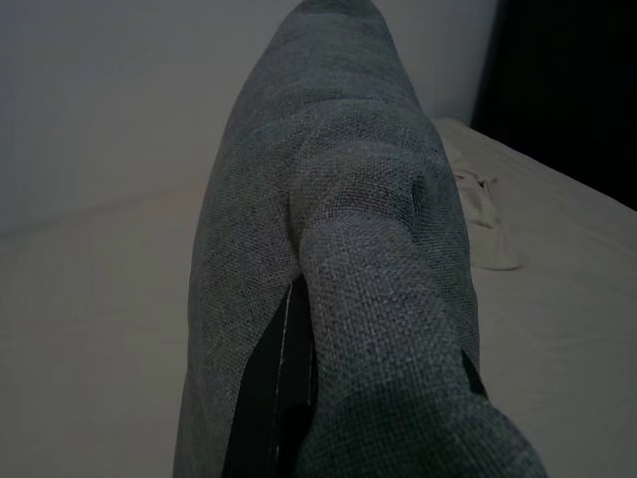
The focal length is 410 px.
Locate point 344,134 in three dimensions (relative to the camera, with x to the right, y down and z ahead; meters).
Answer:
(0.007, -0.031, 0.124)

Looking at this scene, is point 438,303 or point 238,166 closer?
point 438,303

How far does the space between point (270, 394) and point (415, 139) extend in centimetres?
9.8

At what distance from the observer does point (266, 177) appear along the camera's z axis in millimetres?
129

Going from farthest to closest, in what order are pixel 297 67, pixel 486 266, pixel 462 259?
pixel 486 266 → pixel 297 67 → pixel 462 259

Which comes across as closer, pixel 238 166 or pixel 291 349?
pixel 291 349

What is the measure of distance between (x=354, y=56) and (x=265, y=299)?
13.9 centimetres

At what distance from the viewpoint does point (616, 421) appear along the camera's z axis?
42.7 cm

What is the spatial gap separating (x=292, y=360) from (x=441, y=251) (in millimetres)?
56

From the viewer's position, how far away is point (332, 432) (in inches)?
2.43

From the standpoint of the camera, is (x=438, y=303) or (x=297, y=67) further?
(x=297, y=67)

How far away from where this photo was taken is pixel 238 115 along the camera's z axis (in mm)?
184

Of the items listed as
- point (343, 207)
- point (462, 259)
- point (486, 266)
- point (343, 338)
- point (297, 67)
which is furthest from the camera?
point (486, 266)

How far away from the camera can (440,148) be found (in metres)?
0.146

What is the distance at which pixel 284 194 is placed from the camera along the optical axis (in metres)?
0.118

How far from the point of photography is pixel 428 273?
0.229 feet

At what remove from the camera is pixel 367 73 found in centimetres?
17.8

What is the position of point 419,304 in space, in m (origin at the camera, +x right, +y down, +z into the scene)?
(0.016, 0.011, 0.065)

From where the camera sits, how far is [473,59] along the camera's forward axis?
3.202 feet

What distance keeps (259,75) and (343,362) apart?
6.63 inches

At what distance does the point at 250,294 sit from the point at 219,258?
0.82 inches

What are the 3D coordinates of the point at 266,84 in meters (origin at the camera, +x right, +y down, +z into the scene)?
(-0.025, -0.069, 0.180)
